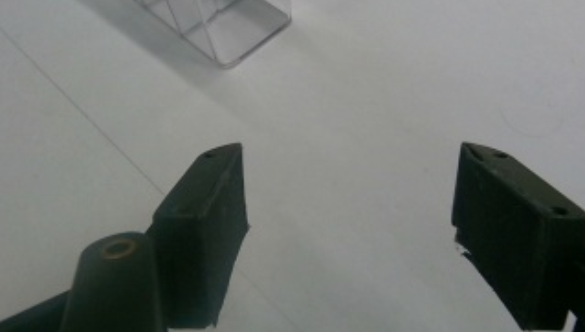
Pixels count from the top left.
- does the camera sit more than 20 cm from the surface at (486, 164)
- no
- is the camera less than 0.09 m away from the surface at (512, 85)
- no
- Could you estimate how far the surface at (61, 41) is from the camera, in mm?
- About 262 mm from the camera.
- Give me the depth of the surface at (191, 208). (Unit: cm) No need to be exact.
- About 7 cm.
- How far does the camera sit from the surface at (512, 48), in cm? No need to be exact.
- That's 23 cm.
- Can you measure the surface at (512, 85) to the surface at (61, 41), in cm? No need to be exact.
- Looks like 28 cm.
